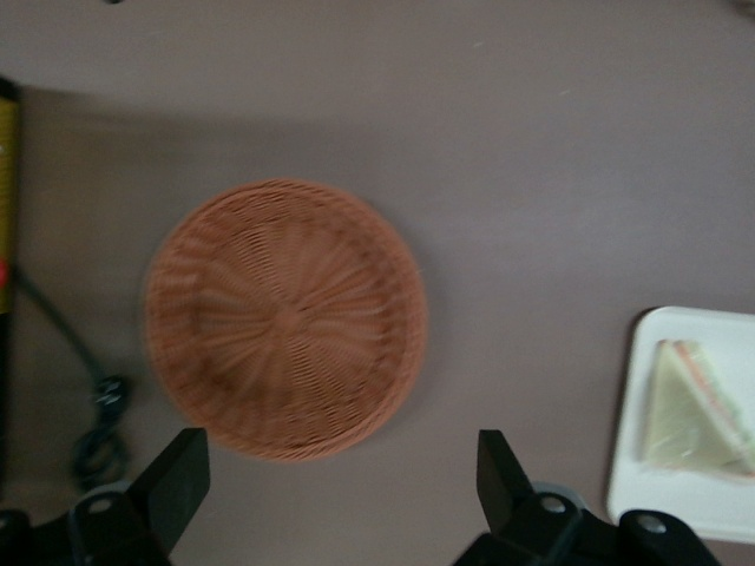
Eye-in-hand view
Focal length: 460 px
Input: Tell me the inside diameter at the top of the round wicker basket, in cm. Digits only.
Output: 27.4
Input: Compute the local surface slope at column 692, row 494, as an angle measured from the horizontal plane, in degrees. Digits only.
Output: 1
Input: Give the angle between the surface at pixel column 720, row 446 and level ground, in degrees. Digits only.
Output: 1
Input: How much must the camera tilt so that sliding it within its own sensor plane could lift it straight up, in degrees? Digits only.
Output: 86
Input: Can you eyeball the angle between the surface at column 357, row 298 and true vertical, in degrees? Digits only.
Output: 85
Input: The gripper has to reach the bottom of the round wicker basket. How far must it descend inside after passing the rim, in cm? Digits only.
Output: 4.9
